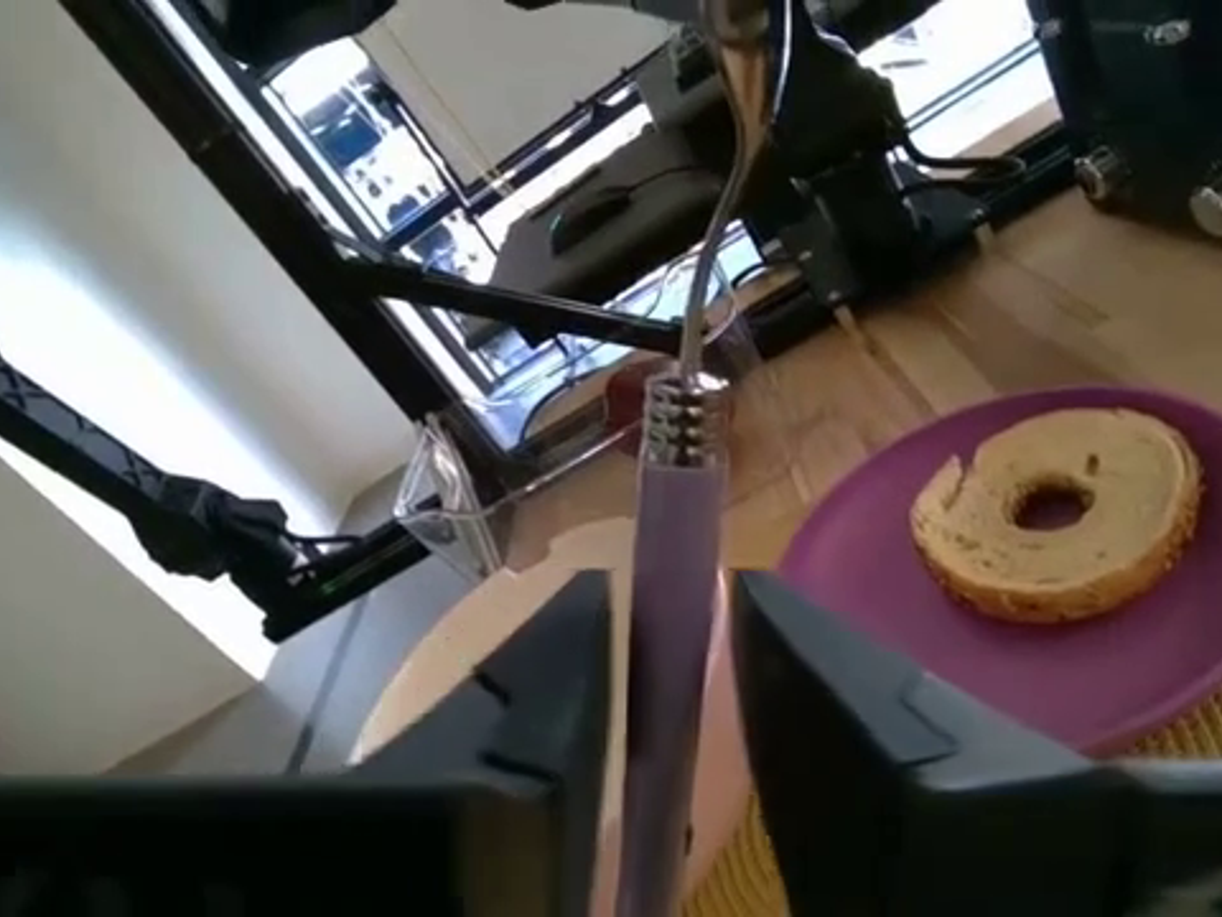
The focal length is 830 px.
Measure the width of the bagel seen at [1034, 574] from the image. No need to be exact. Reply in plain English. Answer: The bagel seen at [1034, 574]: about 105mm.
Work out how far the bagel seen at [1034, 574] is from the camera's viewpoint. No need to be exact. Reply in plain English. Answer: 308mm or so.
